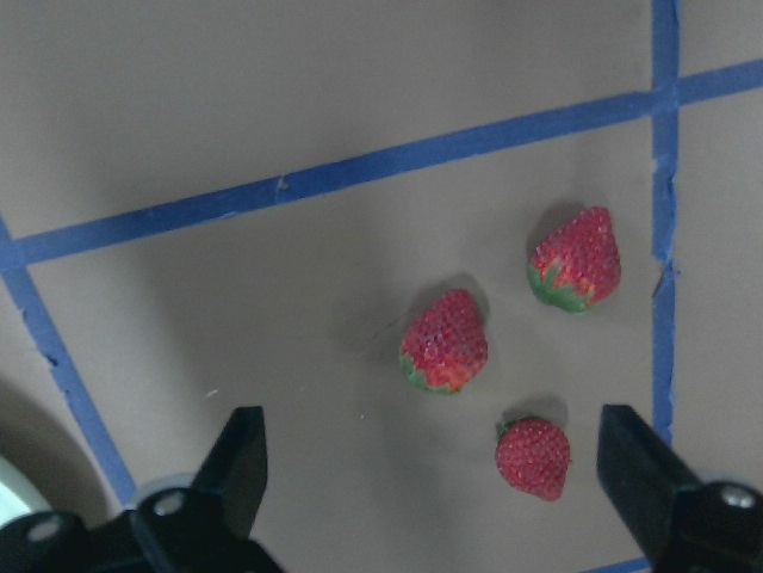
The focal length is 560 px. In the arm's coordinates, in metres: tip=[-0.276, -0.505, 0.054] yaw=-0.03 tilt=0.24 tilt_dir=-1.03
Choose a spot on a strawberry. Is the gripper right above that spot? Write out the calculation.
Strawberry: at (444, 349)
Where the gripper would land: (407, 340)
Gap right in the image ~ 0.012 m
Gap up in the image ~ 0.000 m
Image right, in the arm's axes = (cos(yaw), sin(yaw)) = (cos(-0.03), sin(-0.03)) = (1.000, -0.030)
Image up, in the arm's axes = (-sin(yaw), cos(yaw)) = (0.030, 1.000)
Move = gap right * image right + gap up * image up = 0.012 * (1.000, -0.030) + 0.000 * (0.030, 1.000) = (0.012, 0.000) m
New position = tip + move = (-0.276, -0.505) + (0.012, 0.000) = (-0.264, -0.505) m
Length of the move = sqrt(0.012**2 + 0.000**2) = 0.012 m
Lined up (within 0.02 m)? 0.012 < 0.02, so yes
